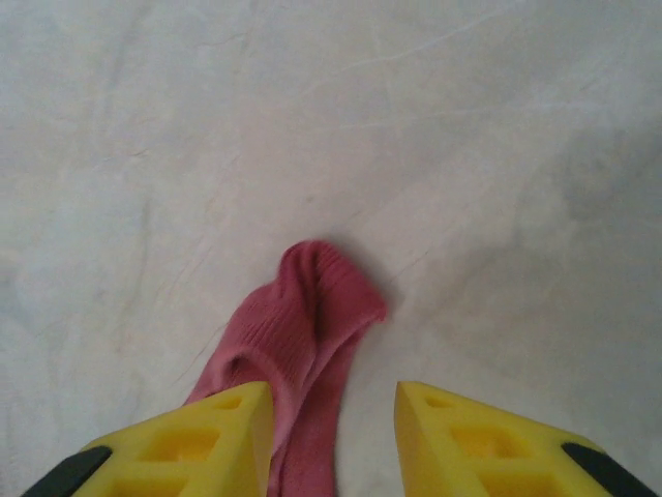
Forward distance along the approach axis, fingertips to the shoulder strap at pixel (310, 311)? 3.9cm
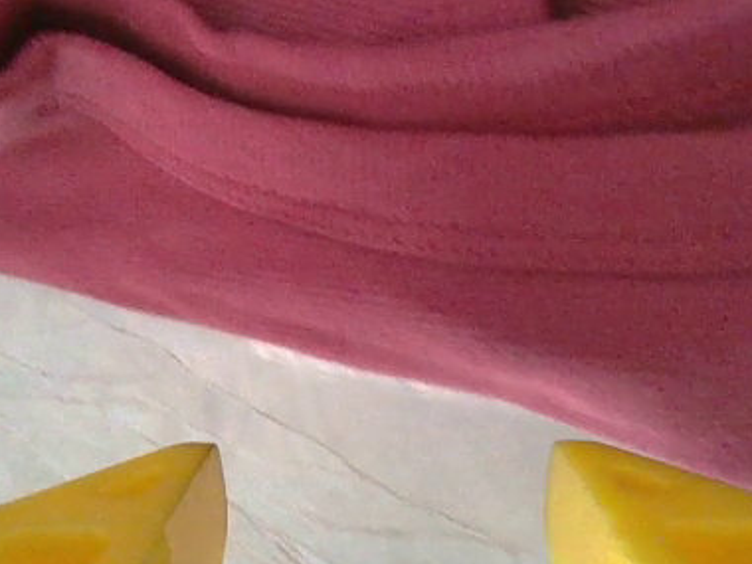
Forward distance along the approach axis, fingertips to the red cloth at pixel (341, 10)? 6.1cm
